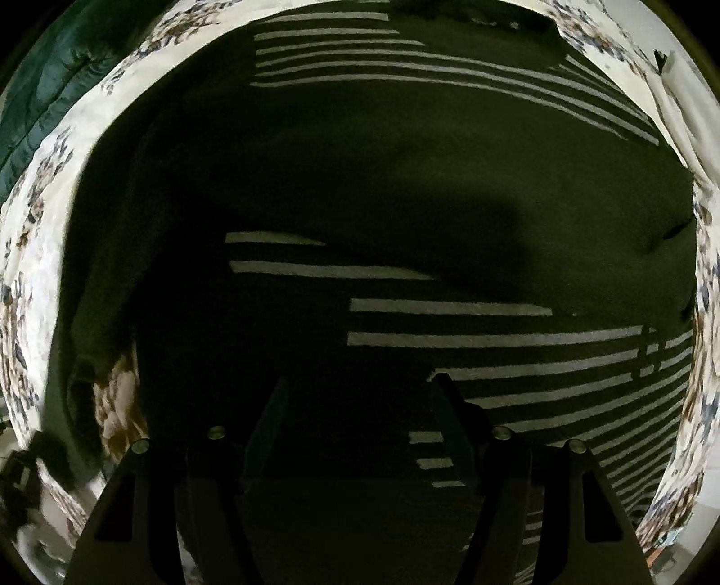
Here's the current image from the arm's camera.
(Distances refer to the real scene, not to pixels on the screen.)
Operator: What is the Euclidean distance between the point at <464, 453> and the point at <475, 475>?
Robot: 1.0 centimeters.
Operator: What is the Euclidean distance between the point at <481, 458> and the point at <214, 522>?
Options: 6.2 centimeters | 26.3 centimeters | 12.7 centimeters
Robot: 6.2 centimeters
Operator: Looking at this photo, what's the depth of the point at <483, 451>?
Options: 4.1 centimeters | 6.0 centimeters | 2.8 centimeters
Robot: 6.0 centimeters
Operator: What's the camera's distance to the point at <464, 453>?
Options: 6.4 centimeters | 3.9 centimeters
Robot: 6.4 centimeters
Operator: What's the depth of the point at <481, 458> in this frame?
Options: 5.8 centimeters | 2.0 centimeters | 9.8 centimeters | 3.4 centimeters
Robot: 5.8 centimeters
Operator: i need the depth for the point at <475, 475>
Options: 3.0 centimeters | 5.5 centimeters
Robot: 5.5 centimeters
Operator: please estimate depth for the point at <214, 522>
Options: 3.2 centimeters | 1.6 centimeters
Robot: 3.2 centimeters
